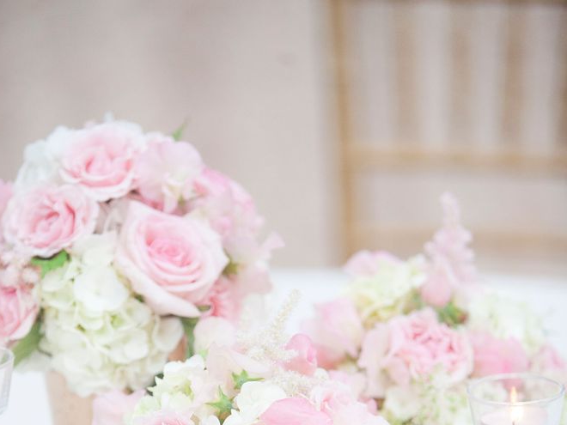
Query: How much is the width of the pink astilbe sprig @ (449, 258)? Tell me briefly.
Result: Close to 0.03 m.
Query: how far away is the pink astilbe sprig @ (449, 258) from the camera in this shot
Answer in a sentence.
Result: I'd estimate 1.28 m.
